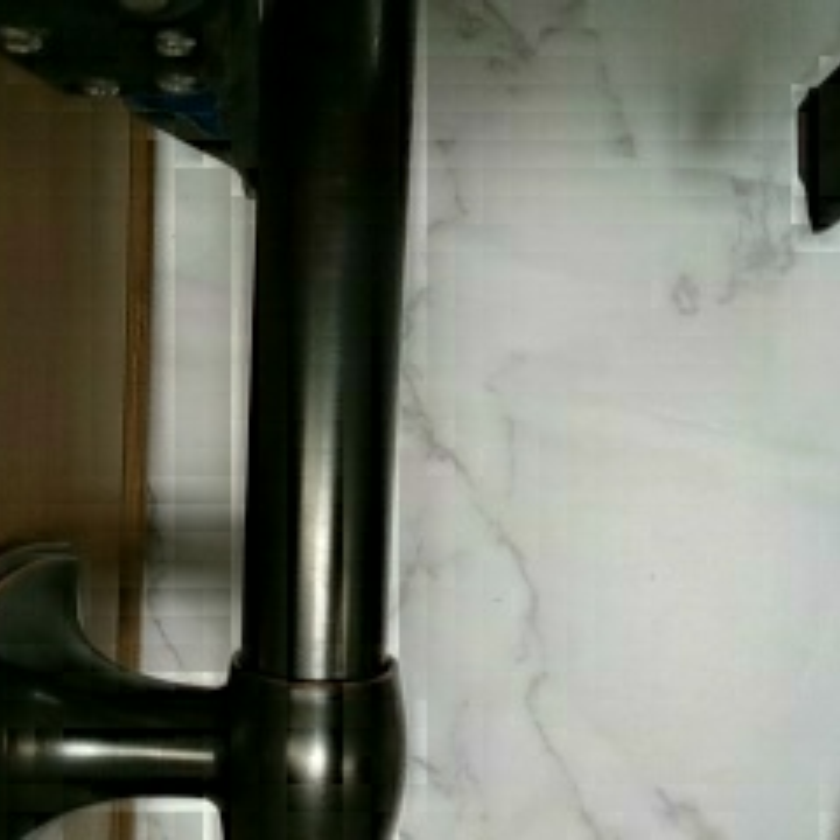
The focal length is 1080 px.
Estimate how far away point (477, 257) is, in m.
0.223
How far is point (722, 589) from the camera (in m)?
0.220
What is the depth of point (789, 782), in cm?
22.0
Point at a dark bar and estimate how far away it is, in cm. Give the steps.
Pixel: (334, 43)
Endpoints: (253, 336), (397, 341)
Size in pixels = sqrt((397 - 253)**2 + (341 - 336)**2) = 144 px
Real size ~ 2.0 cm
Distance = focal length * real size / size in pixels = 1080 * 2.0 / 144 = 15.0 cm
